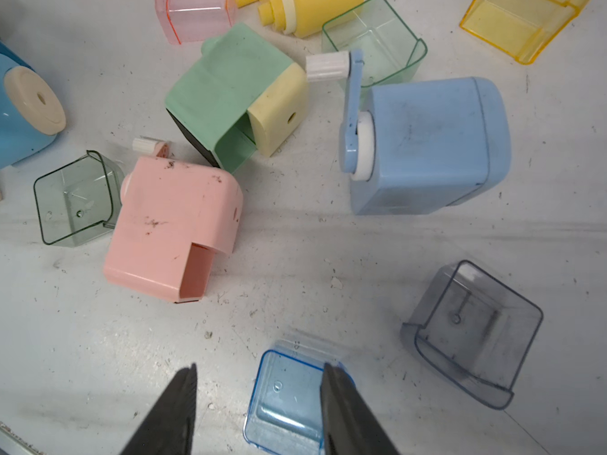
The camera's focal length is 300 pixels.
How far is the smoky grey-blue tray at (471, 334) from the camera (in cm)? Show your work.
True span ~ 6.5 cm
Opposite edges: (446, 378), (508, 287)
Span in pixels = sqrt((508 - 446)**2 + (378 - 287)**2) = 110 px
Distance from the camera = focal length * true span / span in pixels = 300 * 6.5 / 110 = 17.7 cm
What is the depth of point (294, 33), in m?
0.242
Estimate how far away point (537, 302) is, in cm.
19.7
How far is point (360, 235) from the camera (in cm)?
21.6
